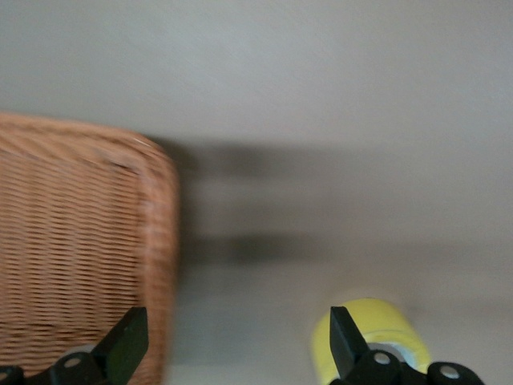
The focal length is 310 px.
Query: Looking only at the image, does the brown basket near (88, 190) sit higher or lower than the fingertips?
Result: higher
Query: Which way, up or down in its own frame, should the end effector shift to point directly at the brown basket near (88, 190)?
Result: up
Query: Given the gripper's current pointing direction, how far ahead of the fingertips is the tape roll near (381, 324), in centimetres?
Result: 11.1 cm
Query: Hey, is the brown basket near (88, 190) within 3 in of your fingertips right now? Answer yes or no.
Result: no
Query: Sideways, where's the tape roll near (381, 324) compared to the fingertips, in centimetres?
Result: right 12.2 cm
